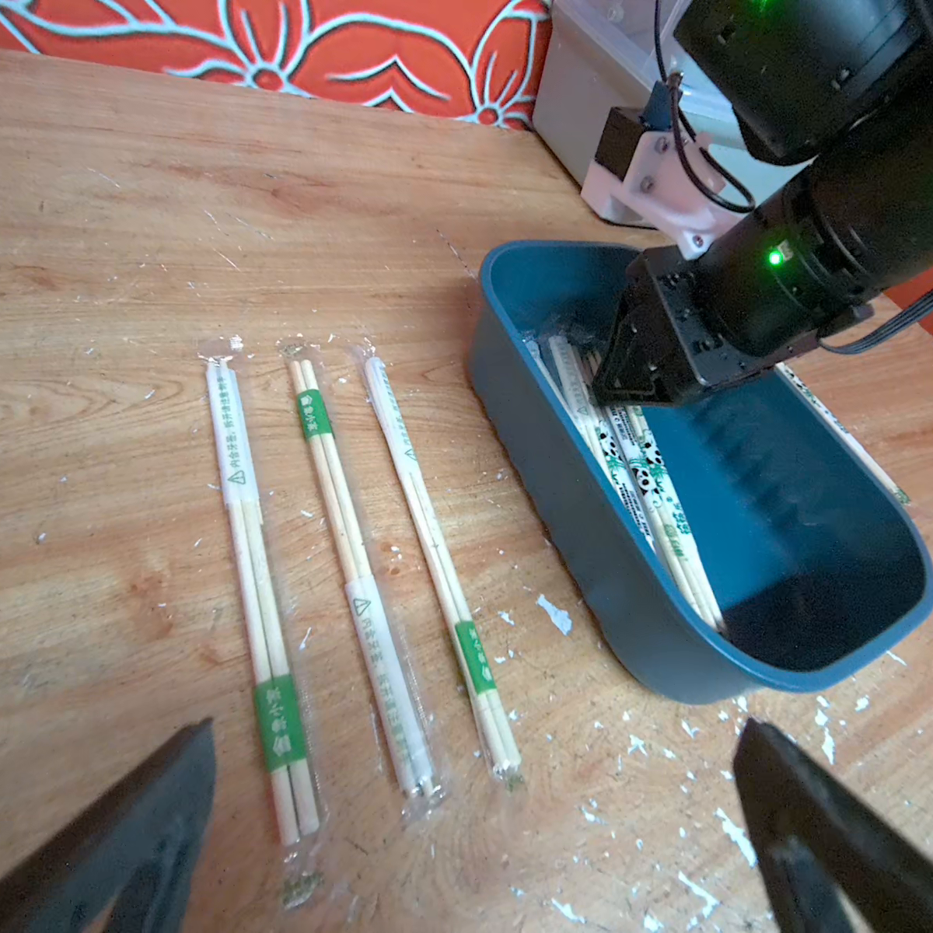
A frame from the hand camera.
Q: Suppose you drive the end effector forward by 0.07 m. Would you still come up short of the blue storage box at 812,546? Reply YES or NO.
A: YES
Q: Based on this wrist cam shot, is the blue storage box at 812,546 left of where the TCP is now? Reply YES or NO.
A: NO
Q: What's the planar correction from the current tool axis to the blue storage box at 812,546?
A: right: 0.188 m, then down: 0.084 m
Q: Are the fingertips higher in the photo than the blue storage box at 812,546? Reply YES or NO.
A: NO
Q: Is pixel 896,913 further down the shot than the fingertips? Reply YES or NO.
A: YES
